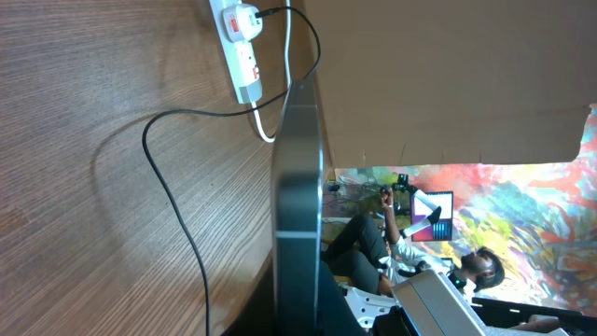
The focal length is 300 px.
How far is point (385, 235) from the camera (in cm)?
216.1
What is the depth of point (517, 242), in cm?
246.8
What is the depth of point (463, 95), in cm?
78.5
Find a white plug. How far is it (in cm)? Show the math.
Pixel: (243, 24)
Edges: (225, 27), (257, 18)
Size in pixels = sqrt((257 - 225)**2 + (27 - 18)**2) = 33 px
True size ~ 4.9 cm
Depth = focal length * true size / size in pixels = 300 * 4.9 / 33 = 44.5 cm
